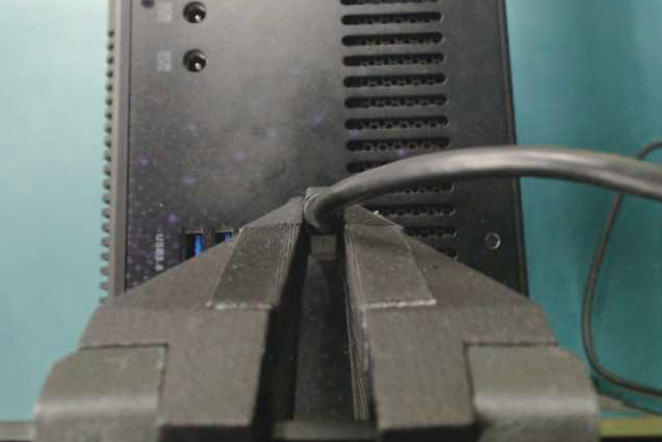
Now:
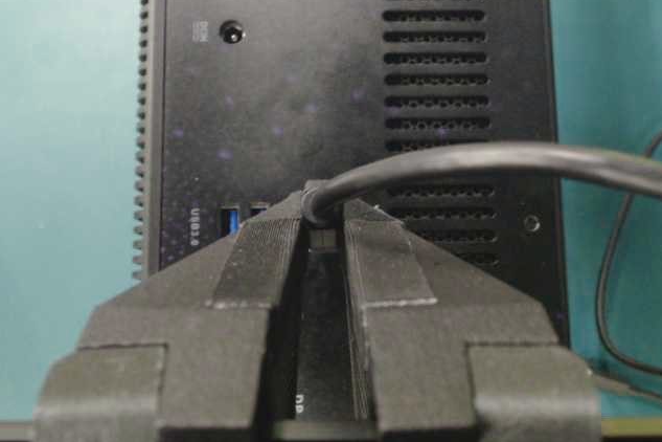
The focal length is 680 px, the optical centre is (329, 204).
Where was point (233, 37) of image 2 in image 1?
[197, 65]
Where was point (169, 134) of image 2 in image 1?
[135, 162]
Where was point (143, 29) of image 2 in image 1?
[110, 61]
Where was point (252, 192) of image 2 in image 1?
[216, 217]
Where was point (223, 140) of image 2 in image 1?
[187, 167]
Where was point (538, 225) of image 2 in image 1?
[498, 243]
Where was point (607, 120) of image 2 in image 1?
[590, 137]
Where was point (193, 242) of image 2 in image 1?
[158, 267]
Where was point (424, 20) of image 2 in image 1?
[383, 44]
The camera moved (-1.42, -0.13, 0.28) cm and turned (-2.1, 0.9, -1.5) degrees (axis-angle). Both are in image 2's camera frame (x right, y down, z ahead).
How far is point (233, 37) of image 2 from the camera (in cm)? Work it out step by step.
Match in image 1: (197, 65)
Lens distortion: small
With the camera's turn undone = (197, 65) rotated by (2.1, -0.9, 1.5) degrees = (189, 35)
Parallax in x = 189 - 233 = -44 px
Pixels from centre = 189 - 329 = -140 px
Depth = (focal length · move right - pixels from centre · move ahead) / parallax = (680 · (-1.42) - (-140) · 0.28) / (-44) = (-965.6 - (-39.2)) / (-44) = -926.4 / (-44) = 21.1 cm
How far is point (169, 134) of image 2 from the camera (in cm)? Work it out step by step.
Match in image 1: (135, 162)
Lens distortion: small
With the camera's turn undone = (135, 162) rotated by (2.1, -0.9, 1.5) degrees = (124, 131)
Parallax in x = 124 - 169 = -45 px
Pixels from centre = 124 - 329 = -205 px
Depth = (focal length · move right - pixels from centre · move ahead) / parallax = (680 · (-1.42) - (-205) · 0.28) / (-45) = (-965.6 - (-57.4)) / (-45) = -908.2 / (-45) = 20.2 cm
